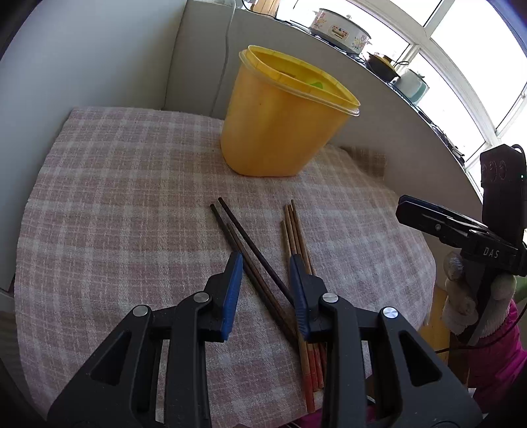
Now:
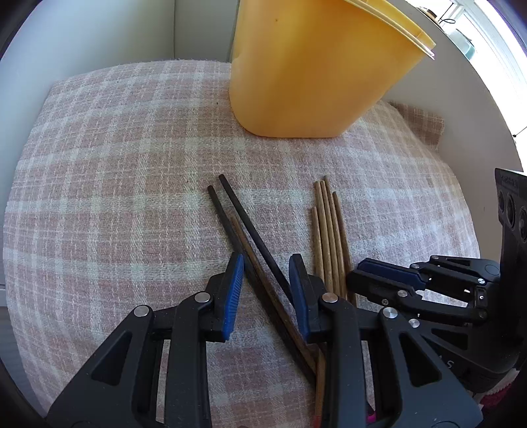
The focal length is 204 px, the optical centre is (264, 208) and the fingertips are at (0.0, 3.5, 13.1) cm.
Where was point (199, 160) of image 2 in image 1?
[204, 188]
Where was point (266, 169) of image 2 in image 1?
[247, 196]
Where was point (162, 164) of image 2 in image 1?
[178, 188]
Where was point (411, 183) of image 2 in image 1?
[356, 206]
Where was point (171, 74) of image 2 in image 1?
[177, 124]
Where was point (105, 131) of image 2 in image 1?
[131, 160]
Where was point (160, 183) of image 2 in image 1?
[178, 200]
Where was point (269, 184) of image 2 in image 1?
[250, 205]
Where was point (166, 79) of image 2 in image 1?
[173, 127]
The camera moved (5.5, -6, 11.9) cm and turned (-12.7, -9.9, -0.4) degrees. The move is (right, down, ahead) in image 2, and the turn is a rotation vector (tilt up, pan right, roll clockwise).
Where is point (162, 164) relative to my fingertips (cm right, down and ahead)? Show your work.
Match in image 1: (178, 188)
Lens distortion: too large to triangulate
Depth ≈ 12.8 cm
Right of the camera ≈ -7.2 cm
Down from the camera ≈ -3.1 cm
Offset = (right, down, depth) - fingertips = (-7.2, -3.1, 12.8) - (0.0, 3.5, 13.1) = (-7.2, -6.6, -0.3) cm
Between the fingers? no
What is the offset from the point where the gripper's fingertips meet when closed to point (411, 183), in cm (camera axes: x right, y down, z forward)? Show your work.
Match in image 1: (356, 206)
Lens distortion: too large to triangulate
Depth ≈ 19.2 cm
Right of the camera ≈ 17.4 cm
Down from the camera ≈ -2.9 cm
Offset = (right, down, depth) - fingertips = (17.4, -2.9, 19.2) - (0.0, 3.5, 13.1) = (17.4, -6.4, 6.1) cm
Between the fingers? no
